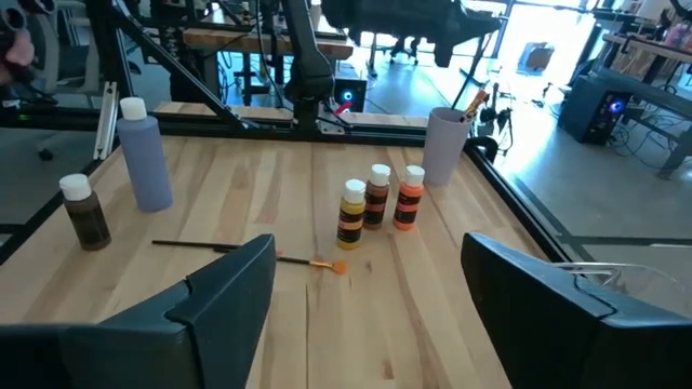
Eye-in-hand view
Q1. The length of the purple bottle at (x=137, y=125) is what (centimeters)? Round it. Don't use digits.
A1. Seventeen centimetres

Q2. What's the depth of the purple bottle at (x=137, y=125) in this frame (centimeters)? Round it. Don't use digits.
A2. Forty-five centimetres

